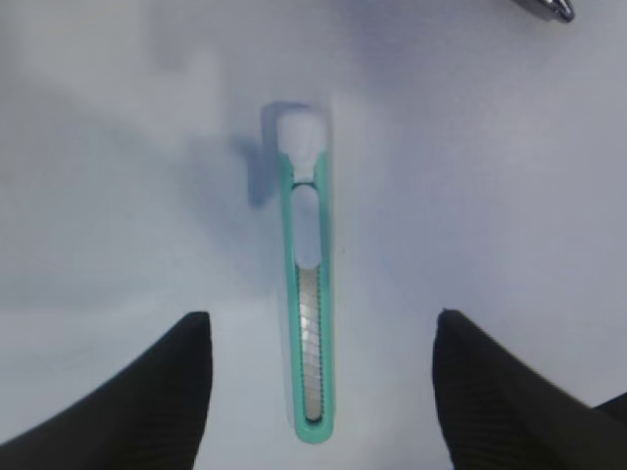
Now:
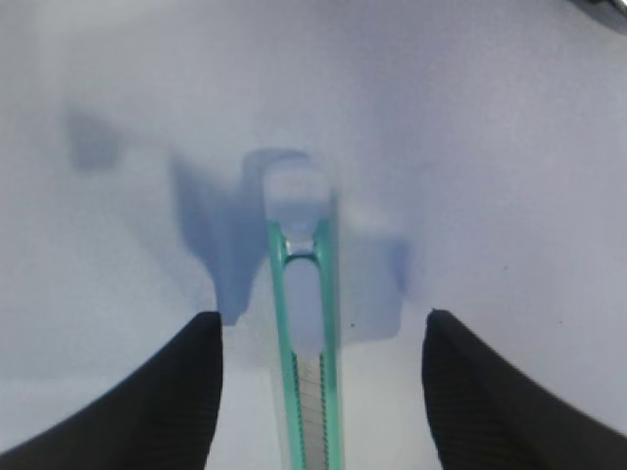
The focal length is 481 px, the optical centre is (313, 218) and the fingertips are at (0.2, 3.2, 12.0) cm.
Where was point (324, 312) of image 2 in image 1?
[322, 231]
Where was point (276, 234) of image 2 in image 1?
[285, 164]
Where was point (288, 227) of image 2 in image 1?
[295, 159]
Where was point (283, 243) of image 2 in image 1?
[291, 172]
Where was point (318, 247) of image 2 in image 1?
[318, 176]
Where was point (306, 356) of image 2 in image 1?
[306, 267]
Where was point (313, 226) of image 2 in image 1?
[314, 158]
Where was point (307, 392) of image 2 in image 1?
[306, 291]
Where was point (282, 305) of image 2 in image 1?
[289, 224]
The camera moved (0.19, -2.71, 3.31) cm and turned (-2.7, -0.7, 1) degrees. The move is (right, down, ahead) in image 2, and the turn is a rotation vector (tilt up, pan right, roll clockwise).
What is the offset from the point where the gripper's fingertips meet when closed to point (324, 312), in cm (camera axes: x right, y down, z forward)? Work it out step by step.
Match in image 1: (322, 231)
Lens distortion: small
Without the rotation = (322, 231) rotated by (2.7, 0.7, -1) degrees = (328, 208)
Parallax in y = 208 - 312 = -104 px
Pixels from centre = 208 - 218 = -10 px
Depth = (focal length * move down - pixels from centre * move ahead) / parallax = (481 * (-2.71) - (-10) * 3.31) / (-104) = (-1303.51 - (-33.1)) / (-104) = -1270.41 / (-104) = 12.2 cm
Right of the camera = (x - centre x) * depth / focal length = (324 - 313) * 12.2 / 481 = 0.3 cm
Down from the camera = (y - centre y) * depth / focal length = (312 - 218) * 12.2 / 481 = 2.4 cm
Offset = (right, down, depth) - fingertips = (0.3, 2.4, 12.2) - (0.2, 3.2, 12.0) = (0.1, -0.8, 0.2) cm
Between the fingers? yes
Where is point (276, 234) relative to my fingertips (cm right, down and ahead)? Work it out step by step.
Match in image 1: (285, 164)
Lens distortion: small
Without the rotation = (285, 164) rotated by (2.7, 0.7, -1) degrees = (290, 141)
Parallax in y = 141 - 234 = -93 px
Pixels from centre = 141 - 218 = -77 px
Depth = (focal length * move down - pixels from centre * move ahead) / parallax = (481 * (-2.71) - (-77) * 3.31) / (-93) = (-1303.51 - (-254.87)) / (-93) = -1048.64 / (-93) = 11.3 cm
Right of the camera = (x - centre x) * depth / focal length = (276 - 313) * 11.3 / 481 = -0.9 cm
Down from the camera = (y - centre y) * depth / focal length = (234 - 218) * 11.3 / 481 = 0.4 cm
Offset = (right, down, depth) - fingertips = (-0.9, 0.4, 11.3) - (0.2, 3.2, 12.0) = (-1.1, -2.8, -0.7) cm
Between the fingers? no
